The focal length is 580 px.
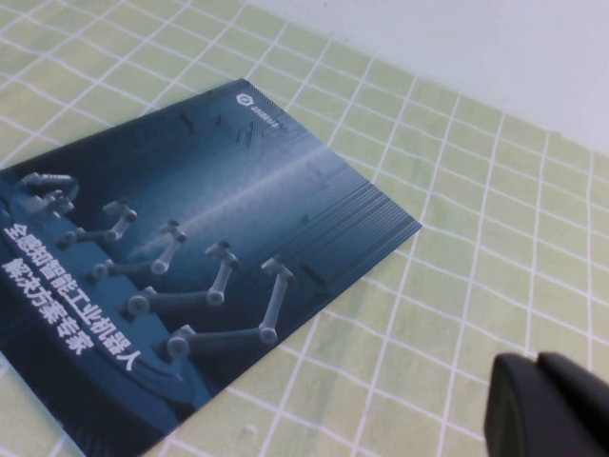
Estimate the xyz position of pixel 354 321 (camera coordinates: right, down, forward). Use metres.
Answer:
(0.034, 0.054, 0.385)

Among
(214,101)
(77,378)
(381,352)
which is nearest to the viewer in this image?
(77,378)

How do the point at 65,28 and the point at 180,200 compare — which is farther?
the point at 65,28

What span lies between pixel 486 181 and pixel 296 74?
0.21 meters

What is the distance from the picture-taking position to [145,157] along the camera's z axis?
428 millimetres

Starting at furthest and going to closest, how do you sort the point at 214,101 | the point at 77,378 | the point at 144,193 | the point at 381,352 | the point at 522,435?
the point at 214,101, the point at 144,193, the point at 381,352, the point at 77,378, the point at 522,435

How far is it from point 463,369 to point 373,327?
0.07 meters

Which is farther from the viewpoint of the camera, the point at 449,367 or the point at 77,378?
the point at 449,367

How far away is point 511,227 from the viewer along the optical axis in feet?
1.61

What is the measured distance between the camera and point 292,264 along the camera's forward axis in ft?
1.31

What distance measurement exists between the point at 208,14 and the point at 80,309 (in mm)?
368

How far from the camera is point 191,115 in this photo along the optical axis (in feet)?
1.55

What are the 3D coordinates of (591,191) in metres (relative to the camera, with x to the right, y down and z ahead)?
(0.276, -0.047, 0.557)

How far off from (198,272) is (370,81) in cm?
30.9

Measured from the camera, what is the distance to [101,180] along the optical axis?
1.322ft

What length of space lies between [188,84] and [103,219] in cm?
17.8

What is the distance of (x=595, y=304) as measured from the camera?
45.8cm

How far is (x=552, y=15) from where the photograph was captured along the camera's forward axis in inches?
20.80

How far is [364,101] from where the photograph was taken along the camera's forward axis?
55.9 cm

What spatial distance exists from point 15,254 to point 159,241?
8.4 cm

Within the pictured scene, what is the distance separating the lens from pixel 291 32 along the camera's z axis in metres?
0.60

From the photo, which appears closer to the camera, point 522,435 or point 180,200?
point 522,435

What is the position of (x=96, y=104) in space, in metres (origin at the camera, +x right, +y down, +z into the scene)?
(-0.162, -0.108, 0.458)
